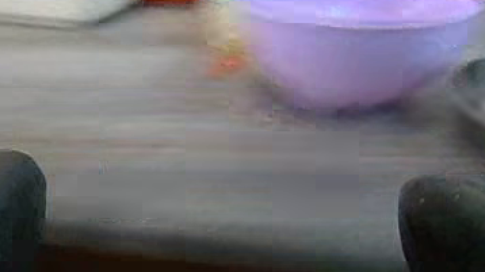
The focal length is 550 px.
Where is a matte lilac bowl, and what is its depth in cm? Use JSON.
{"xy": [340, 38], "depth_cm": 28.4}
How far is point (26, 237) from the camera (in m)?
0.087
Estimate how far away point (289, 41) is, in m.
0.304
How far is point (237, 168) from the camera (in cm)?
26.1
